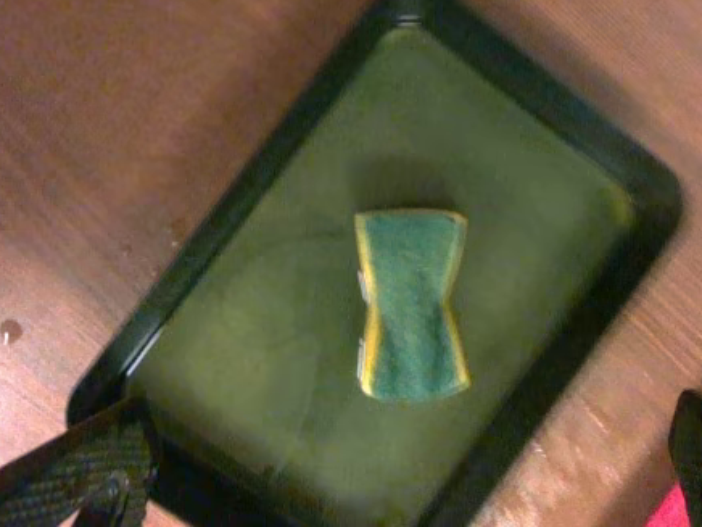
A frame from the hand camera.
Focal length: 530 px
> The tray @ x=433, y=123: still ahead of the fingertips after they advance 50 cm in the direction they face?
No
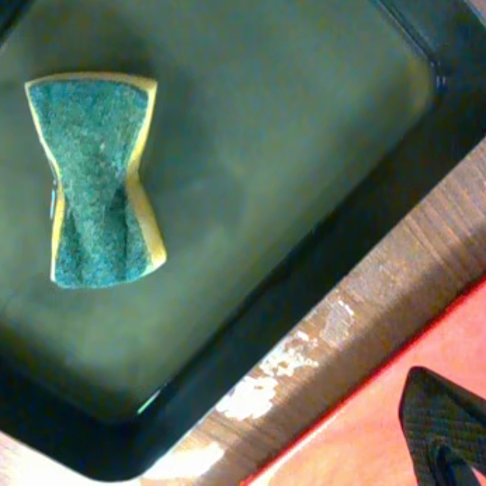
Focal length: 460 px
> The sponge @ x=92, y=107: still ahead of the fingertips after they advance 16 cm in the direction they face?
No
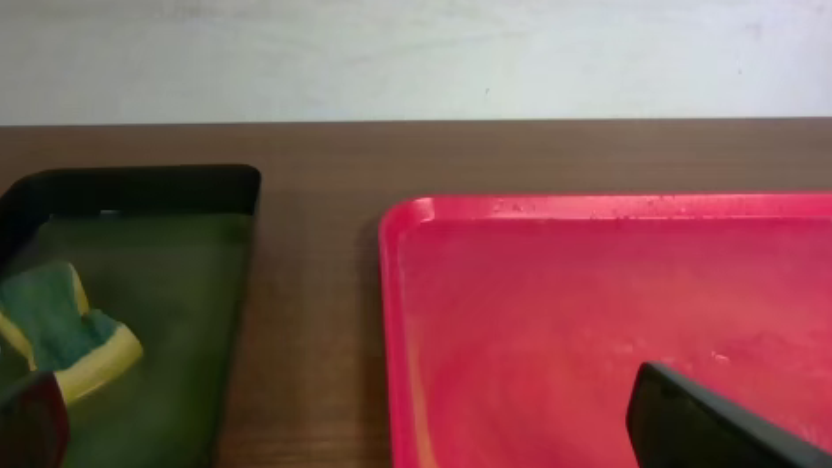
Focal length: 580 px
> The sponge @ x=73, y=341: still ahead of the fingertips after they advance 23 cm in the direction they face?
No
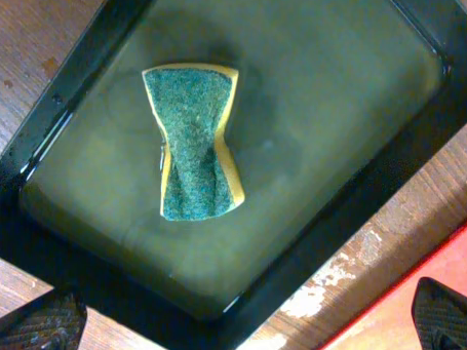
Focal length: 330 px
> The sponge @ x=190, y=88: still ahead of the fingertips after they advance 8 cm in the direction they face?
Yes
